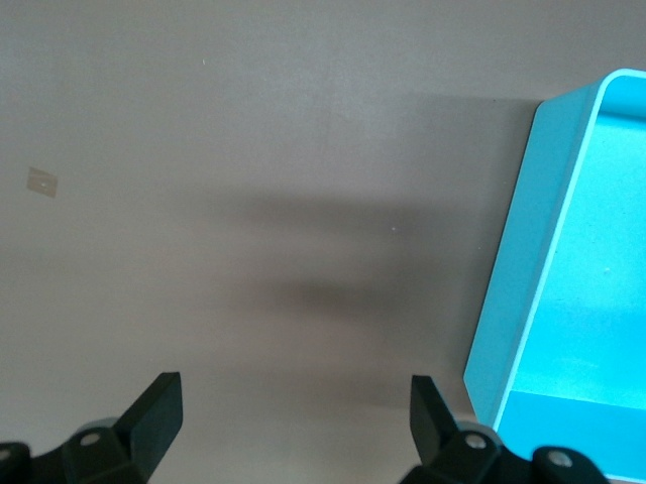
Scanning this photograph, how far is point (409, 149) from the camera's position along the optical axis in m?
0.37

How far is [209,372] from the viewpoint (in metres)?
0.44

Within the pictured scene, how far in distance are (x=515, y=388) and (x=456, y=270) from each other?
0.511 ft

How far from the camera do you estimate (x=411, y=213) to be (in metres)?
0.38

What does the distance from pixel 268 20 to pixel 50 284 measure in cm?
35.2

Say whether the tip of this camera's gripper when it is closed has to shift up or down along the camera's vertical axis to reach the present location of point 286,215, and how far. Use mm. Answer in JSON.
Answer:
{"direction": "up", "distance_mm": 88}

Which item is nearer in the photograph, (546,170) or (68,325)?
(546,170)

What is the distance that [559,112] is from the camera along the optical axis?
30.7cm

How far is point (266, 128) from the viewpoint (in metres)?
0.37

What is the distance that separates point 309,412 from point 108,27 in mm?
439

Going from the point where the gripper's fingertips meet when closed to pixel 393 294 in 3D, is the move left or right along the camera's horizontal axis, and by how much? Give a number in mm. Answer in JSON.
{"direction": "right", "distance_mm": 81}

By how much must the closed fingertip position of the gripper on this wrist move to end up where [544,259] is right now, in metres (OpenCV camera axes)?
(0.174, -0.048, 0.126)

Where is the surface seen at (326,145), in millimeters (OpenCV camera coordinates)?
(1, -93, 369)

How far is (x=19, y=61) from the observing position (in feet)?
1.18

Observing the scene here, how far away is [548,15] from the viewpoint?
13.18 inches

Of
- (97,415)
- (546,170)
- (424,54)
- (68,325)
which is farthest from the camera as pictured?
(97,415)

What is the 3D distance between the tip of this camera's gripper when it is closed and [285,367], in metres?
0.28

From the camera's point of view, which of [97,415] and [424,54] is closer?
[424,54]

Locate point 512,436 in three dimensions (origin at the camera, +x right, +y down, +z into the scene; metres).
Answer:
(0.175, 0.181, 0.362)

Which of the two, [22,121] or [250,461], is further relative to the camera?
[250,461]

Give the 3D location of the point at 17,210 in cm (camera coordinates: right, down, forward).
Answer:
(-31.5, -3.4, 39.6)

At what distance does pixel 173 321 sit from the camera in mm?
422

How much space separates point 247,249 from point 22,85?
0.26 m

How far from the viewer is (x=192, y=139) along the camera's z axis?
371 mm

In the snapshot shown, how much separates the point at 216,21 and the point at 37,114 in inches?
7.68

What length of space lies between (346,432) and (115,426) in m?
0.39

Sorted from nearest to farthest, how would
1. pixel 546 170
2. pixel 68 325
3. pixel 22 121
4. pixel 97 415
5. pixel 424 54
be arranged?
pixel 546 170, pixel 424 54, pixel 22 121, pixel 68 325, pixel 97 415
